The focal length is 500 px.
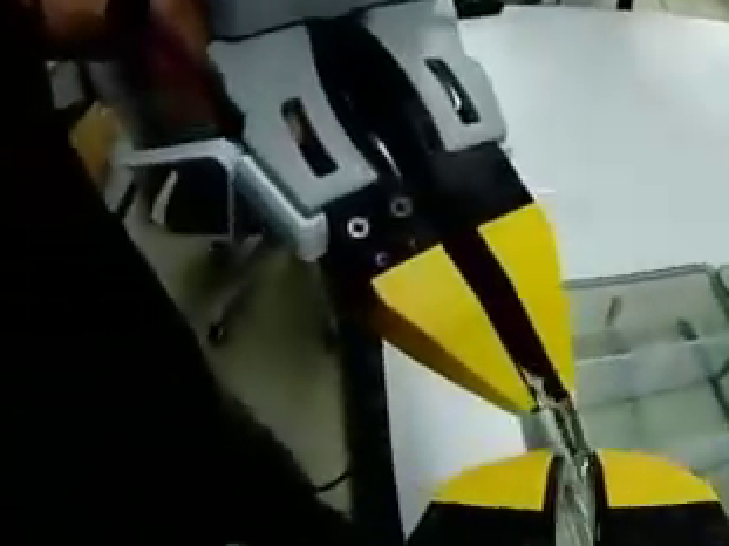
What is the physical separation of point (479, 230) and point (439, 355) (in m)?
0.03

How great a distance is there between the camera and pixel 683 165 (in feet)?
1.23

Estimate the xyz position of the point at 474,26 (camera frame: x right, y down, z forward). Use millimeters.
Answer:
(139, -355, 643)

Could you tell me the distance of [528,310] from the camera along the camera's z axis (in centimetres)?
11.5

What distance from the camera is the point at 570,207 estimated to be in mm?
356

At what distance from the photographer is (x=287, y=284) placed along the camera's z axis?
1.41 meters

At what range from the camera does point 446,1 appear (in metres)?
0.15

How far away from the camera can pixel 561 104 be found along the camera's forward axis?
46.5 centimetres

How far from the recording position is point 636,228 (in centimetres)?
33.0

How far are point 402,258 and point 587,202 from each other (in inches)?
11.70

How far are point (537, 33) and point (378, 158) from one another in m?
0.61

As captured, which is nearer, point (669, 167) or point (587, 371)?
point (587, 371)

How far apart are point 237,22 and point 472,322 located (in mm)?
101

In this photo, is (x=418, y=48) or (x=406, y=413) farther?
(x=406, y=413)

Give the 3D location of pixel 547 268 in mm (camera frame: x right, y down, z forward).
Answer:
(46, -1, 118)

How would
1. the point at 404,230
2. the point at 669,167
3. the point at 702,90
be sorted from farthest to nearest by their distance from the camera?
the point at 702,90, the point at 669,167, the point at 404,230

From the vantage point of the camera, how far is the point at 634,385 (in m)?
0.23

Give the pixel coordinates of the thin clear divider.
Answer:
(566, 434)
